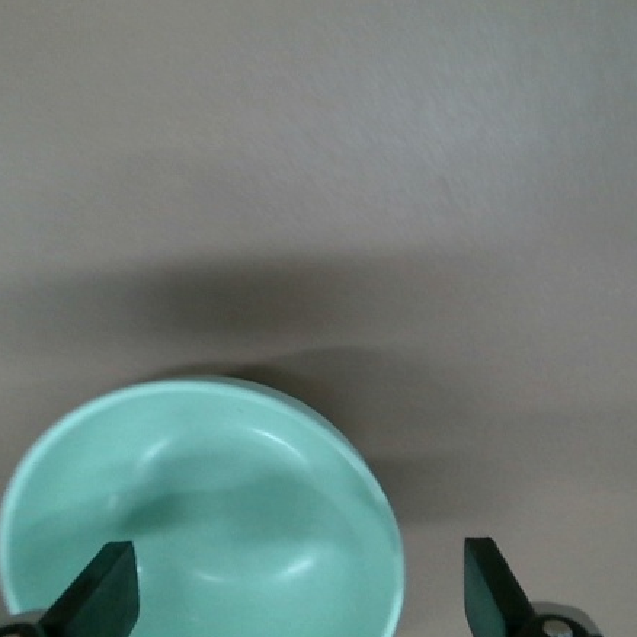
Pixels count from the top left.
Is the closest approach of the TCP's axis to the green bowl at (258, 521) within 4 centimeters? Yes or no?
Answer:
yes
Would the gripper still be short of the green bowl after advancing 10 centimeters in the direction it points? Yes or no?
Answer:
no
